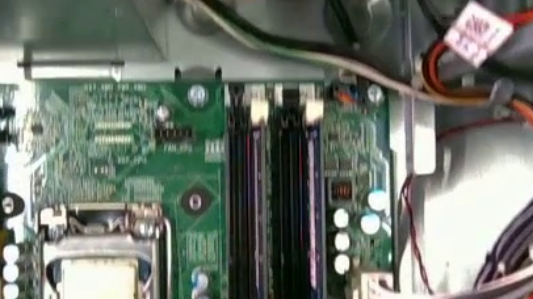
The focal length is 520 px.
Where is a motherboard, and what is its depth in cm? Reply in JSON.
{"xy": [53, 251], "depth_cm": 20.3}
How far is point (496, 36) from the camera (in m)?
0.139
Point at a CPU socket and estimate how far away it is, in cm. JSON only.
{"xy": [103, 248], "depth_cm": 20.5}
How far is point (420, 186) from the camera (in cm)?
22.9
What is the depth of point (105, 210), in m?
0.209
